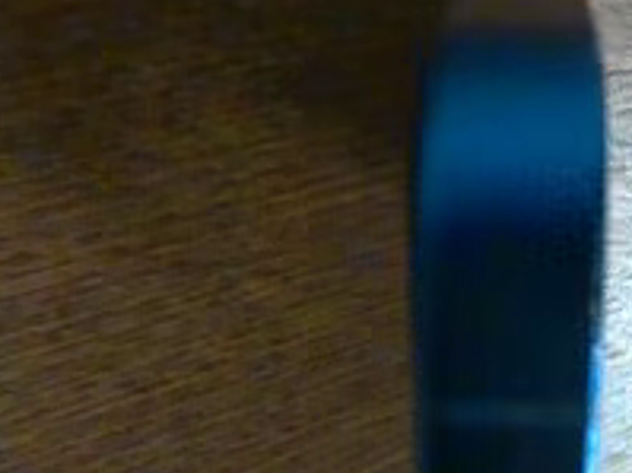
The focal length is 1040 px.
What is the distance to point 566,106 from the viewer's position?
0.160 feet

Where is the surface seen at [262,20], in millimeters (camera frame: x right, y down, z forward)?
(-4, -21, 105)

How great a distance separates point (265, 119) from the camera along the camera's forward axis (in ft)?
0.357

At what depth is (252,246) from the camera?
113 mm

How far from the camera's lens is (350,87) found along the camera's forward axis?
11.1cm

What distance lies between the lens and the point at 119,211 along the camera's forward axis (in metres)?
0.105

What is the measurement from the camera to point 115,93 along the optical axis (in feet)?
0.333

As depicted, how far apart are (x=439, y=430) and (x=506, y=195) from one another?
12 millimetres

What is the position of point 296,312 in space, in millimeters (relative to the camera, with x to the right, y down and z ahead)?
(-2, 9, 118)

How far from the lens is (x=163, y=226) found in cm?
10.8

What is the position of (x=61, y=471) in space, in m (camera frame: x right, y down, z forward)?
(-0.026, 0.025, 0.112)

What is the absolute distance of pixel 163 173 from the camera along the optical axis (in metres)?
0.106

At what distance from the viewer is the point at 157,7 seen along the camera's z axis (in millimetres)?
100
